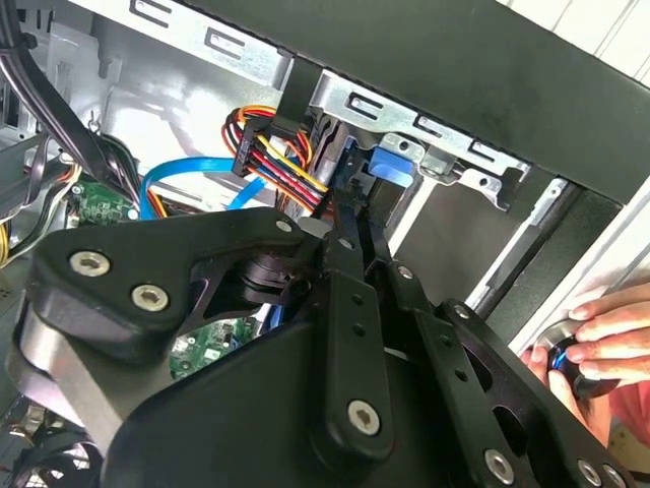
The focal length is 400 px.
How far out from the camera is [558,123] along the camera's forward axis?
13.2cm

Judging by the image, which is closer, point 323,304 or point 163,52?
point 323,304

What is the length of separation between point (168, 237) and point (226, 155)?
0.24 meters

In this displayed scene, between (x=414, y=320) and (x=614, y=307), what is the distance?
0.38m

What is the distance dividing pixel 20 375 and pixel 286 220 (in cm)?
7.1

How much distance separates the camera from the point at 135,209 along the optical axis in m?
0.30

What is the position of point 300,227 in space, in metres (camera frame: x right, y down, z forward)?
(-0.007, -0.004, 0.121)

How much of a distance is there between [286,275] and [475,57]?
8.7 cm

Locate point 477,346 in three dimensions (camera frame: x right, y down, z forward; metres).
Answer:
(0.042, 0.028, 0.108)

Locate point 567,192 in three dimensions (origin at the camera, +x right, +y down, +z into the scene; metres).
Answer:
(0.091, -0.018, 0.149)

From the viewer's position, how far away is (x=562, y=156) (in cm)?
13.8

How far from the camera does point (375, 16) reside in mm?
116

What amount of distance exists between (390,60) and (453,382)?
93 mm

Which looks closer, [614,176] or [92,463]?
[614,176]

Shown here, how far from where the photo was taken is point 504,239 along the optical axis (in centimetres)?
16.7

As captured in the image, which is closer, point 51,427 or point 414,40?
point 414,40

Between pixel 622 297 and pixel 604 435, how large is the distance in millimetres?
157

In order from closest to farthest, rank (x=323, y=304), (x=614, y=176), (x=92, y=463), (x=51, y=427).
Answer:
1. (x=323, y=304)
2. (x=614, y=176)
3. (x=92, y=463)
4. (x=51, y=427)

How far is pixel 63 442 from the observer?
34.7 cm

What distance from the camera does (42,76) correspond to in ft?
0.54

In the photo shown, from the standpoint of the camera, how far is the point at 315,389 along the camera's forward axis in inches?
2.72

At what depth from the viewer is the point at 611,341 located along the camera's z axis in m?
0.36

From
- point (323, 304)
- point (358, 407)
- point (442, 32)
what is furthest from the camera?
point (442, 32)
